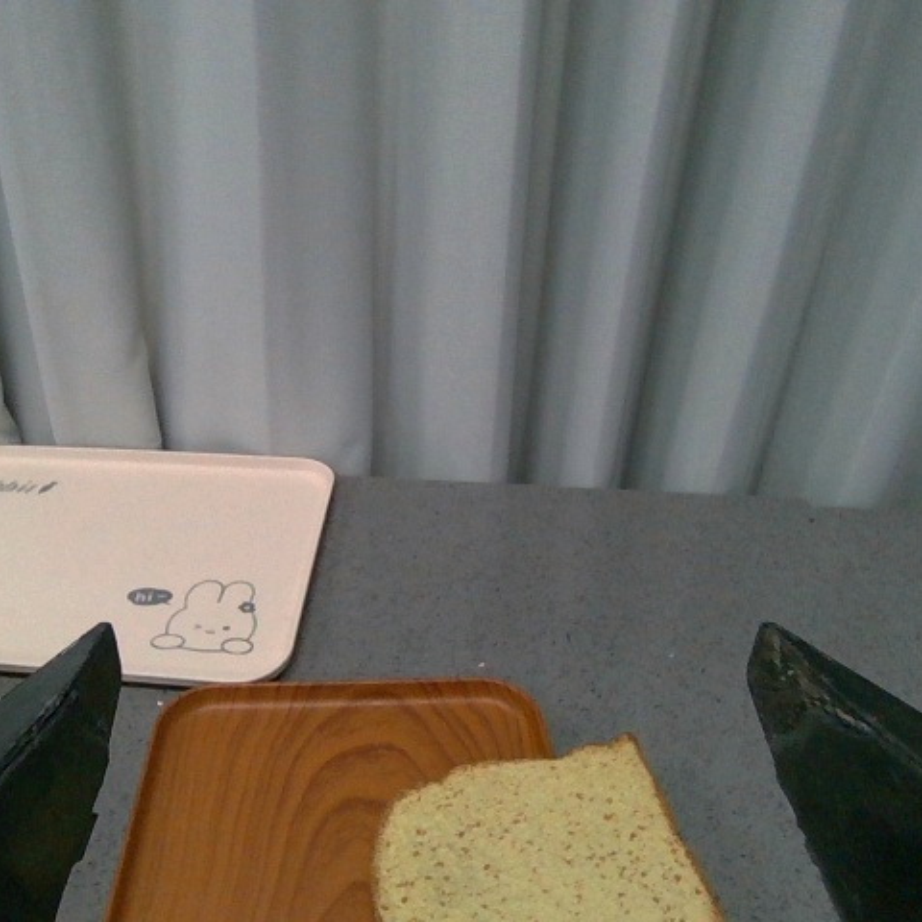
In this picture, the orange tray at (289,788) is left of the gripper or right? The orange tray at (289,788) is positioned to the gripper's left.
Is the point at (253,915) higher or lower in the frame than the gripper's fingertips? In the frame, the point at (253,915) appears lower than the gripper's fingertips.
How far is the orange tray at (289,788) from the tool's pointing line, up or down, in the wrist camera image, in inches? To line the gripper up with the orange tray at (289,788) in its own frame, it must move 11.3 in down.
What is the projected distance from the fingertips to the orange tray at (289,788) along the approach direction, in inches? Moving straight along its axis, the tool tip reaches the level of the orange tray at (289,788) after 7.7 in.
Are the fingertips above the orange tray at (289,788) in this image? Yes.
